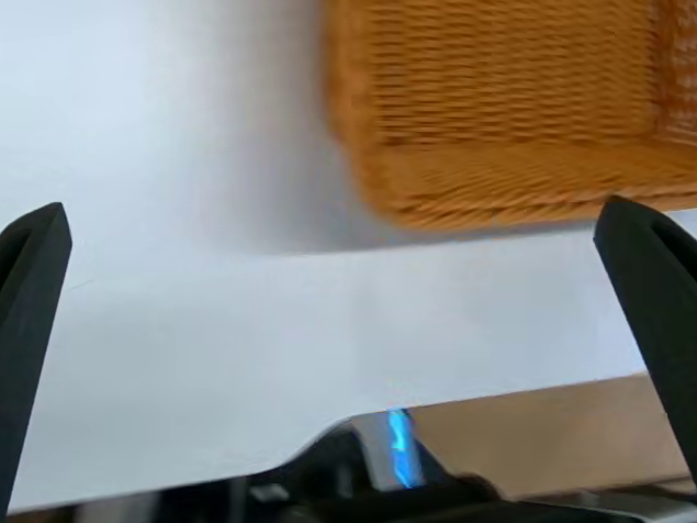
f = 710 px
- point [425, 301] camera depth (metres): 0.424
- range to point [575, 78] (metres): 0.439
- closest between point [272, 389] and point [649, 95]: point [272, 389]
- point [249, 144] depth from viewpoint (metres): 0.371
